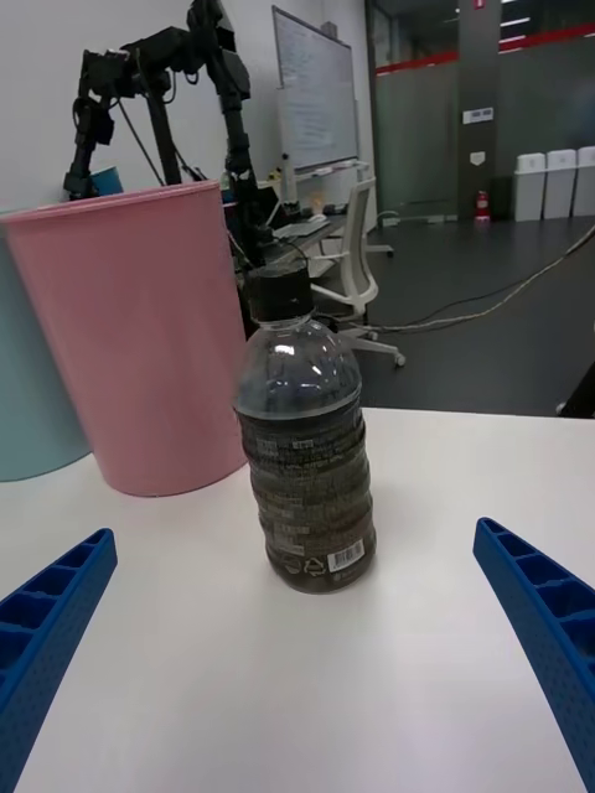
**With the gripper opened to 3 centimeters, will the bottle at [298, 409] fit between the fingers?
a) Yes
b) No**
b) No

